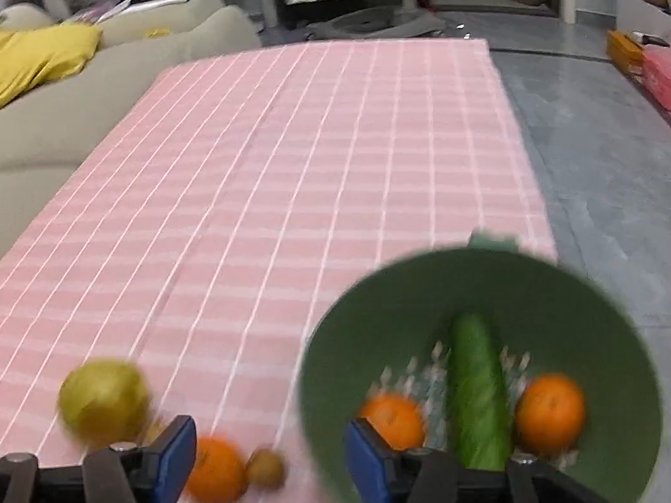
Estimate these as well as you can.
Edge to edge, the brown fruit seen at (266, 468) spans 2.4 centimeters.
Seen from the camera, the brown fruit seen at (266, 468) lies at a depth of 28.1 centimeters.
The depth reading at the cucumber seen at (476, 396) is 25.6 centimeters.
